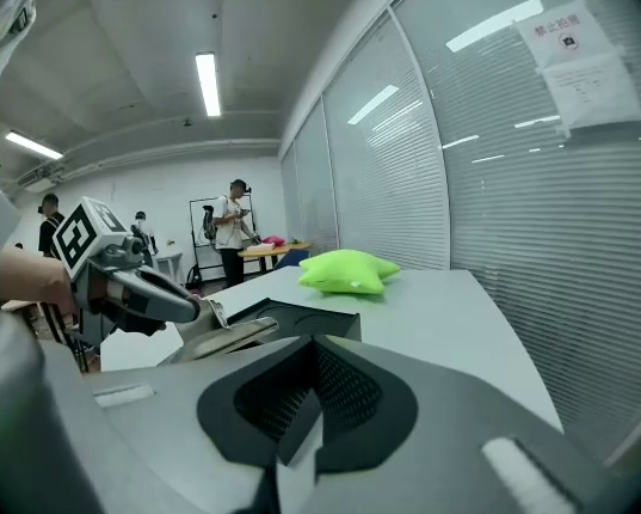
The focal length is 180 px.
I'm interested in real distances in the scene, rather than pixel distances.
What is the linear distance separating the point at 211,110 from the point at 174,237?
2.488 meters

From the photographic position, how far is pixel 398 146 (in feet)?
2.914

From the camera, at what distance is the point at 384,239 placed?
3.809 feet

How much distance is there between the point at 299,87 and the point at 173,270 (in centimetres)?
396.4

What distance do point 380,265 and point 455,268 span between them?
441mm

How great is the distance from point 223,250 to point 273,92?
2.970 meters

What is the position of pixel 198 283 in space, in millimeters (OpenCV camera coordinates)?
(-2487, 567, 3267)

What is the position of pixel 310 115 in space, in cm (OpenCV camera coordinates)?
(-11.1, -170.6, 182.9)

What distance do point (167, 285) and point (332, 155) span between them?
172.6 centimetres

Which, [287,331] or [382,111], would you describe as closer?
[287,331]

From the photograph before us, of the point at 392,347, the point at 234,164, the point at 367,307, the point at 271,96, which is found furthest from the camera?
the point at 234,164

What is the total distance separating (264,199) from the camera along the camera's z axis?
360.2 cm

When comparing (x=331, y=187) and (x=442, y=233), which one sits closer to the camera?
(x=442, y=233)

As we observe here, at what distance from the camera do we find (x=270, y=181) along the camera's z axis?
3.607m

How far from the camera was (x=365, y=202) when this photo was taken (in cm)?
127.3

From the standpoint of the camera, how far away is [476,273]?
642mm

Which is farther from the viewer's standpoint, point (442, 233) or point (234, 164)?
point (234, 164)

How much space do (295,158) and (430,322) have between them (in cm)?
285.4

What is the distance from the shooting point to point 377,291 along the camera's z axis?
1.652 ft

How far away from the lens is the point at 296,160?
2.541m

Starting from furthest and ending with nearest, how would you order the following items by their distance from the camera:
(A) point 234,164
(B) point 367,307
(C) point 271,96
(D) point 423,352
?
(A) point 234,164 → (C) point 271,96 → (B) point 367,307 → (D) point 423,352

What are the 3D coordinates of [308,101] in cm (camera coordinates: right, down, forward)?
(-14.1, -191.0, 178.4)

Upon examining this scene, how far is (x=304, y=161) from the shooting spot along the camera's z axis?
7.315 feet
